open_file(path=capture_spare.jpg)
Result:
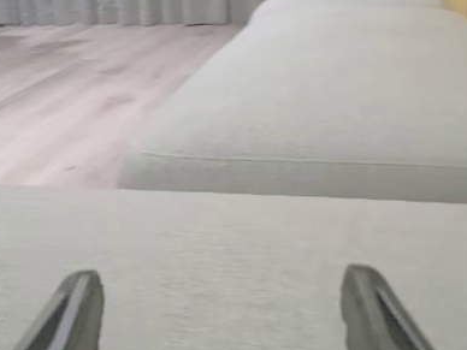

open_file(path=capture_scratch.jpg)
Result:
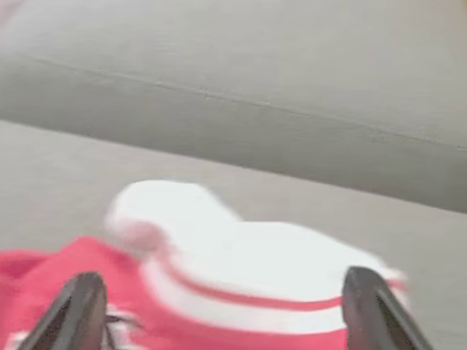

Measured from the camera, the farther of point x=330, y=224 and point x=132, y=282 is point x=330, y=224.
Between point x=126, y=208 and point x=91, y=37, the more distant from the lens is point x=91, y=37.
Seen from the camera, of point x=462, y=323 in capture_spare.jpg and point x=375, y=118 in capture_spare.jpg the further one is point x=375, y=118 in capture_spare.jpg.
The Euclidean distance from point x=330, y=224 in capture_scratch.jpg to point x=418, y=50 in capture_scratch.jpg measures 0.371 m.
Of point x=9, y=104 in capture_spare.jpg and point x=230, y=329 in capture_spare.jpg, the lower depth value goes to point x=230, y=329 in capture_spare.jpg.
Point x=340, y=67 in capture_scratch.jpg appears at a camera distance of 0.607 m.
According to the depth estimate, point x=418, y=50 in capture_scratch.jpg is 0.669 m from the camera.
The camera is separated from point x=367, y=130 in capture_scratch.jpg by 0.567 m.
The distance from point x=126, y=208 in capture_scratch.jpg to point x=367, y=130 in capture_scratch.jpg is 0.359 m.
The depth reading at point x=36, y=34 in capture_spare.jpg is 3.719 m.
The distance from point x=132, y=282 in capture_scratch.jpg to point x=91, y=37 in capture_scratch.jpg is 0.407 m.
